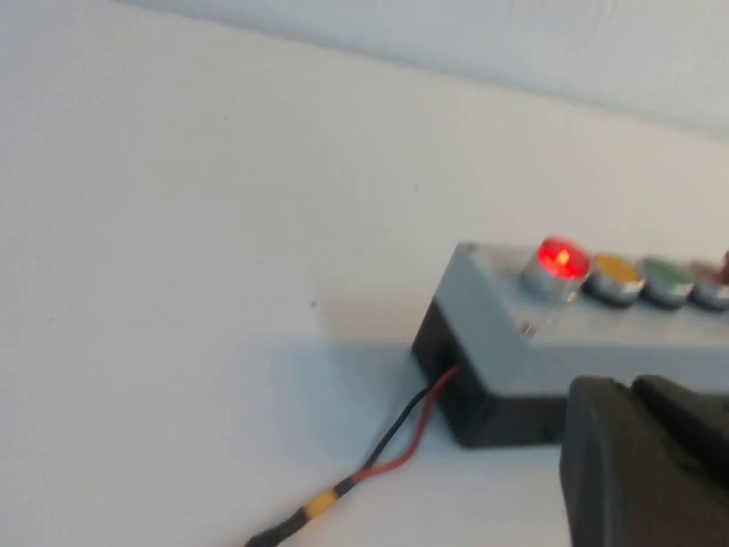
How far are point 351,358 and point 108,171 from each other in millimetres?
209

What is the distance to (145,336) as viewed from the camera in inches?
13.10

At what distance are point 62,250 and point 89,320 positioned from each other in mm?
59

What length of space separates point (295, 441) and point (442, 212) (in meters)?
0.29

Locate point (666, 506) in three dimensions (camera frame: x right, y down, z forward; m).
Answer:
(0.034, 0.025, 0.077)

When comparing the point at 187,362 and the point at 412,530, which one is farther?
the point at 187,362

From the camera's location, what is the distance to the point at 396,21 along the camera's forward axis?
2.331ft

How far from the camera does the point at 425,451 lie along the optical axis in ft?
1.08

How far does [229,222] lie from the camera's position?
44.2 centimetres

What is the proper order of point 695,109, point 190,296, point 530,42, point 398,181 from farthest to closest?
point 695,109 > point 530,42 > point 398,181 > point 190,296

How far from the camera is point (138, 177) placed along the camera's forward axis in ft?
1.49

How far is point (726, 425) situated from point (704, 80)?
0.84 metres

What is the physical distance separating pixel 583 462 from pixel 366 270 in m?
0.35

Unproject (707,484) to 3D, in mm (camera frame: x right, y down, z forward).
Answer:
(42, 24, 84)

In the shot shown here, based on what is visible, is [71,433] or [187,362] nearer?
[71,433]

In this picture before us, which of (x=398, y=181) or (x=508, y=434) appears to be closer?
(x=508, y=434)

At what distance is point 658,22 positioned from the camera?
75.5 centimetres

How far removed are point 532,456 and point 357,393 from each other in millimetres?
93

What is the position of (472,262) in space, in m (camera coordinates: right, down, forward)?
(0.054, -0.009, 0.325)

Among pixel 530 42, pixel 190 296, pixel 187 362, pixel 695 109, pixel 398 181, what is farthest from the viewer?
pixel 695 109

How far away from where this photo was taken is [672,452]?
0.09 metres

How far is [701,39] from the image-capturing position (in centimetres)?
77.6

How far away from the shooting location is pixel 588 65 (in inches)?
30.57
